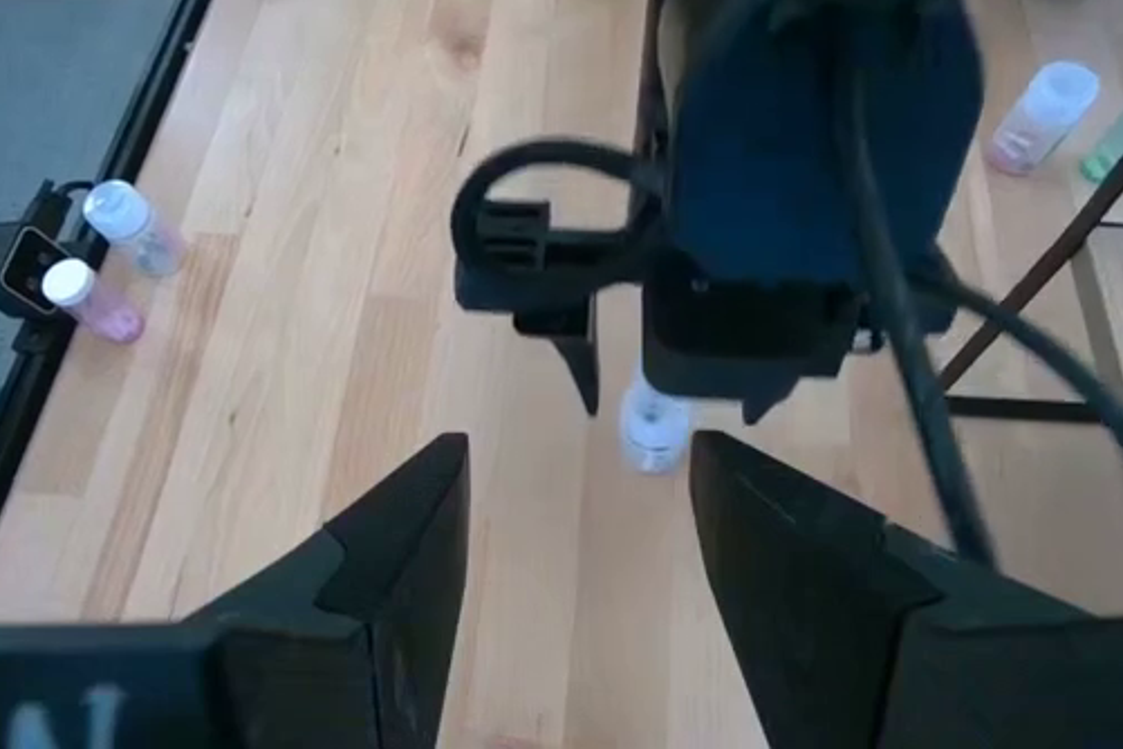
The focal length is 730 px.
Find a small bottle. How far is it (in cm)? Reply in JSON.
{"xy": [75, 290], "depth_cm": 39.9}
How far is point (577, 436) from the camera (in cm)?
39.9
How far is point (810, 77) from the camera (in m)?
0.136
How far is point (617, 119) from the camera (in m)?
0.495
